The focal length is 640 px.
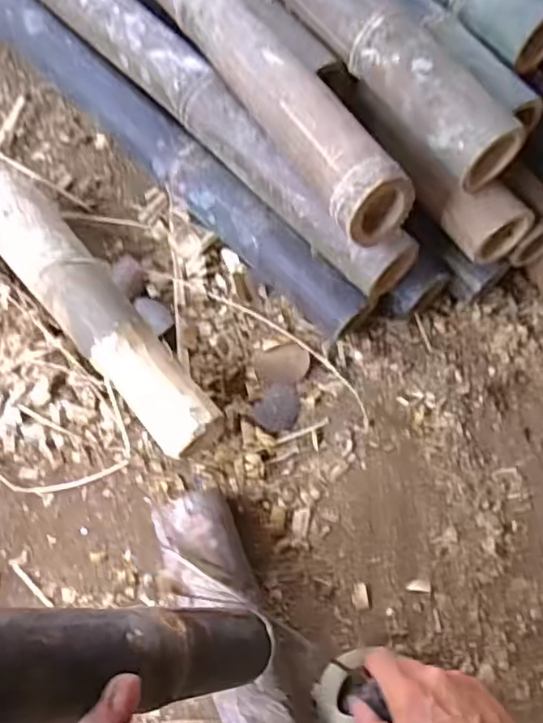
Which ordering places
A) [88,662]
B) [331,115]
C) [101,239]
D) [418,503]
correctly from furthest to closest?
[101,239], [418,503], [331,115], [88,662]

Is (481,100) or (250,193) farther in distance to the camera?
(250,193)

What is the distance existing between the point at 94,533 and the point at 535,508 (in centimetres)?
42.8

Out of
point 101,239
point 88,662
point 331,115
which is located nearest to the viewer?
point 88,662

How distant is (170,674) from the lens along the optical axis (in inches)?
13.37

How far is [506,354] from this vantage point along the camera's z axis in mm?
692

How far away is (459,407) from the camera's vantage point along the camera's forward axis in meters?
0.66

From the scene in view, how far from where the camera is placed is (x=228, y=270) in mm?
682

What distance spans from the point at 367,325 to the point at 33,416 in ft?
1.15

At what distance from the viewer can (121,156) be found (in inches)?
29.61

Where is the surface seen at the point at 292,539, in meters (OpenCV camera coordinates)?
(0.020, 0.173, 0.600)

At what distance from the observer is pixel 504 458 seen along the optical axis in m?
0.65

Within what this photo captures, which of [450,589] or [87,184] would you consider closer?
[450,589]

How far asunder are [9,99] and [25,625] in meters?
0.70

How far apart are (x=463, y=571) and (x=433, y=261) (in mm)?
298

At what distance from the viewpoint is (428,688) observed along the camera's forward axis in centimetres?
42.3

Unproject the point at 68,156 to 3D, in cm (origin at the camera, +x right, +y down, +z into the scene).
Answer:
(-23.1, -22.5, 75.2)

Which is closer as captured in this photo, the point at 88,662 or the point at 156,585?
the point at 88,662

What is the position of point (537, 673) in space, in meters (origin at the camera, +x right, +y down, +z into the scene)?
(0.245, 0.289, 0.576)

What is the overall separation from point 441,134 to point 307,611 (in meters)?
0.42

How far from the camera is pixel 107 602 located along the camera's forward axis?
0.57 metres

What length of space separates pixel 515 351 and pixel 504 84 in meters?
0.24

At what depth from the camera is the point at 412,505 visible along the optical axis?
0.63m
